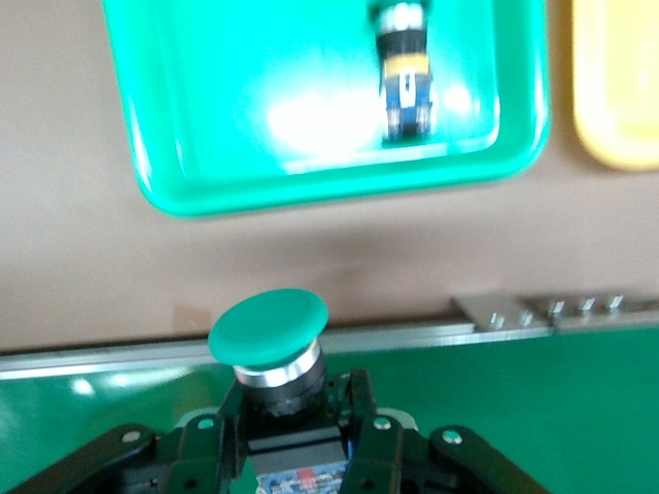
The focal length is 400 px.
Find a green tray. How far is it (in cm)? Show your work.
Location: (309, 176)
Endpoints: (123, 109), (550, 109)
Size in pixels = 550 - 123 = 427 px
True size: about 25.4 cm
Distance from the camera = focal length * true size / size in pixels = 400 * 25.4 / 427 = 23.8 cm
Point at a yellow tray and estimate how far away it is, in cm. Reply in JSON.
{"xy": [618, 94], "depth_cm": 24.0}
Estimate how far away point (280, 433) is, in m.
0.12
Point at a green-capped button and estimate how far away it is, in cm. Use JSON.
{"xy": [269, 330], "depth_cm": 12.8}
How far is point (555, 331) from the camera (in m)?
0.20
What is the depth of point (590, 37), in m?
0.21
